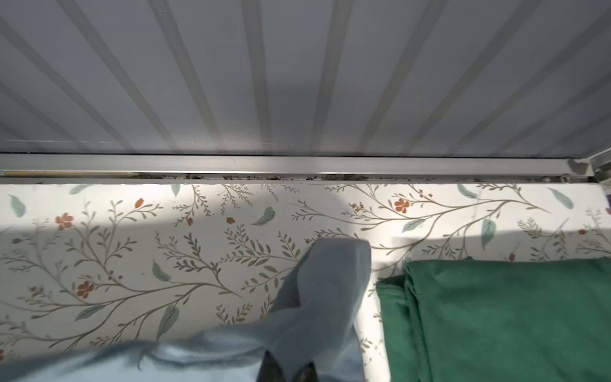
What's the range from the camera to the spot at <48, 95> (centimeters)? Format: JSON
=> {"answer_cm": 23}
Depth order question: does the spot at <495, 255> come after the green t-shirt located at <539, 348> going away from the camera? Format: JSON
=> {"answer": true}
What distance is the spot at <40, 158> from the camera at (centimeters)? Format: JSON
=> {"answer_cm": 31}
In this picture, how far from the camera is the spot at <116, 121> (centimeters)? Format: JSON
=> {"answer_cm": 27}
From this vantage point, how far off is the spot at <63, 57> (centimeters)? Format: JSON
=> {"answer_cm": 19}
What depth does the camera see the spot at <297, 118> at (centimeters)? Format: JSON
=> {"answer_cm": 27}
